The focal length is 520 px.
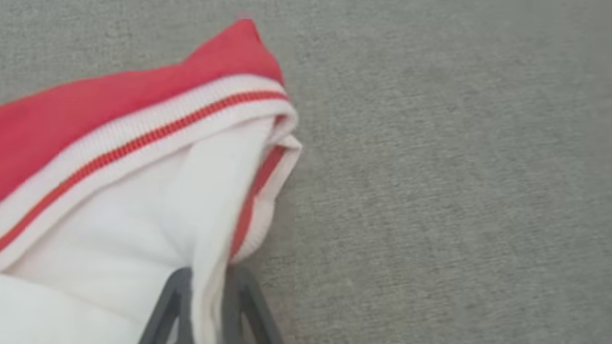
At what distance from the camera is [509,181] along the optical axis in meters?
0.177

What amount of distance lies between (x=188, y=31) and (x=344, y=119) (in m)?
0.072

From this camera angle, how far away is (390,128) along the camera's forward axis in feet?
0.609

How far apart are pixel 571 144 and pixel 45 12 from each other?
0.201 meters

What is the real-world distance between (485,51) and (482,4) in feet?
0.099

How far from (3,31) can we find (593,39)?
23.2 centimetres

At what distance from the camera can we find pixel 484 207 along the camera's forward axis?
0.170m

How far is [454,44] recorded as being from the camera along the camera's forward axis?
21.7 cm

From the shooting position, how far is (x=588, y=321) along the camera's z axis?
14.9 centimetres

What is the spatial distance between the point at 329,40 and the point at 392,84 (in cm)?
3.1

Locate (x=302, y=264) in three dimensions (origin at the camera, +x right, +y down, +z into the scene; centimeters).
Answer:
(-0.1, 2.7, 15.0)

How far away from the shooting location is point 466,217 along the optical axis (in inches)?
6.57

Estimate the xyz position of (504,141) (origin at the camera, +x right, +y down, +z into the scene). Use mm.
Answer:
(65, -9, 188)

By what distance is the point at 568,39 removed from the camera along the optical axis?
9.01 inches

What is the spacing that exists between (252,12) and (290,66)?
0.113 ft

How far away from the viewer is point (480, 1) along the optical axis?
23.9cm

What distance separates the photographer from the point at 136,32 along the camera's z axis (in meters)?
0.203

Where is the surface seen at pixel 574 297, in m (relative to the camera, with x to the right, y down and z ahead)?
(0.076, 0.036, 0.154)
